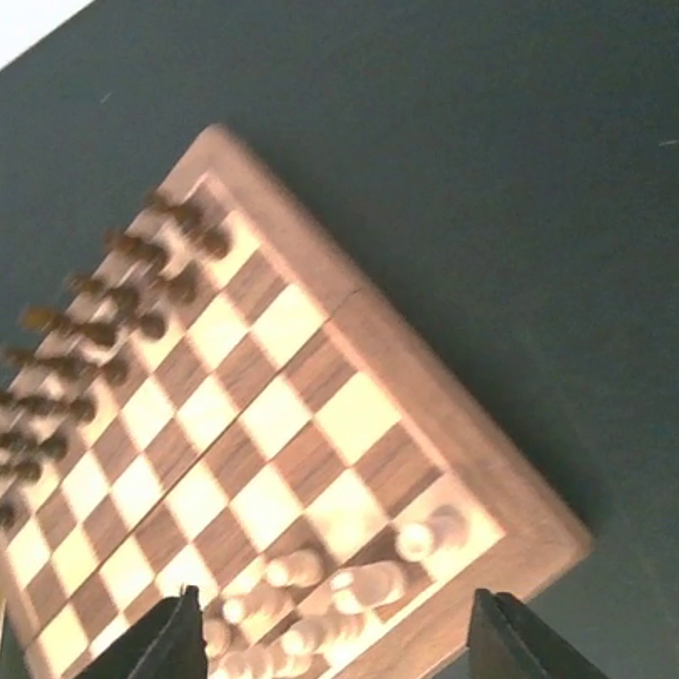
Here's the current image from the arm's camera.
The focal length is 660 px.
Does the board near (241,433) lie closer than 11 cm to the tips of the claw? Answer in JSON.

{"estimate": false}

